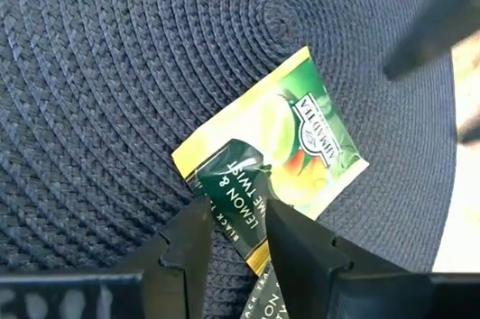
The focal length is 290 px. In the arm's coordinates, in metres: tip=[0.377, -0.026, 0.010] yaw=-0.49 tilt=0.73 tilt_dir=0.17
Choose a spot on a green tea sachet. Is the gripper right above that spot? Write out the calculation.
Green tea sachet: at (272, 157)
Spot straight below the gripper: (239, 210)
Offset right in the image ≈ 0.011 m
Offset up in the image ≈ 0.020 m
Image right, in the arm's axes = (cos(yaw), sin(yaw)) = (cos(-0.49), sin(-0.49)) = (0.882, -0.471)
Image up, in the arm's axes = (-sin(yaw), cos(yaw)) = (0.471, 0.882)
Move = offset right * image right + offset up * image up = 0.011 * (0.882, -0.471) + 0.020 * (0.471, 0.882) = (0.019, 0.012) m
Goal = tip + move = (0.377, -0.026) + (0.019, 0.012) = (0.396, -0.014) m
Distance to move = sqrt(0.019^2 + 0.012^2) = 0.022 m
Lined up (within 0.02 m)? 0.022 >= 0.02, so no
